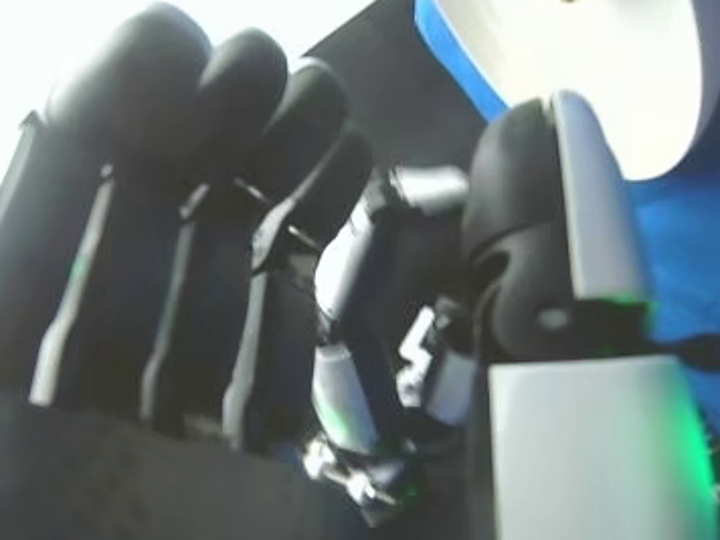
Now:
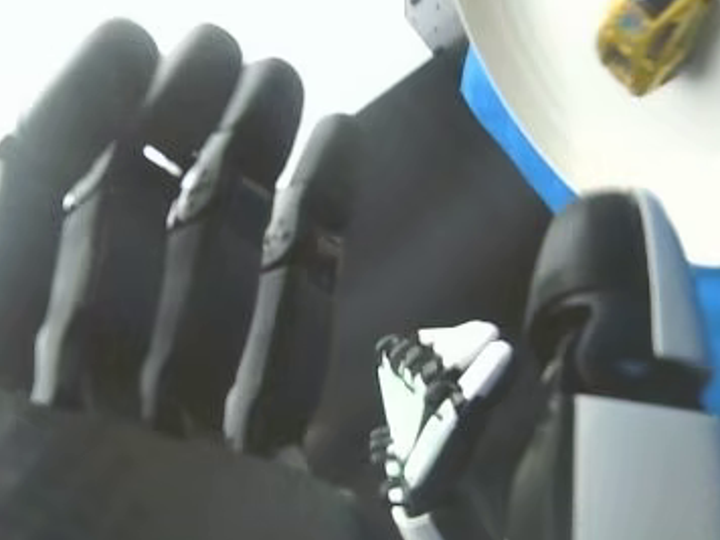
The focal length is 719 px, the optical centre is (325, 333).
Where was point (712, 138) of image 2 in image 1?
[643, 44]
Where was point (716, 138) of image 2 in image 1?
[646, 43]
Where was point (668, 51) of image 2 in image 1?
out of view
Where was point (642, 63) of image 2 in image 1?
out of view
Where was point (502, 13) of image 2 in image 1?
out of view
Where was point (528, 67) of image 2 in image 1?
out of view
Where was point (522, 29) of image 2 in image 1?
out of view
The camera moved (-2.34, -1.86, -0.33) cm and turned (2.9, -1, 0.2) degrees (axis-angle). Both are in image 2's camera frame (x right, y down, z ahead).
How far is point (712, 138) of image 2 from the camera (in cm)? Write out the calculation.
Match in image 1: (643, 44)
Lens distortion: too large to triangulate
Depth by eye ~ 23.9 cm
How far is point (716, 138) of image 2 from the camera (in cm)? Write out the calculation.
Match in image 1: (646, 43)
Lens distortion: too large to triangulate
Depth by eye ~ 23.7 cm
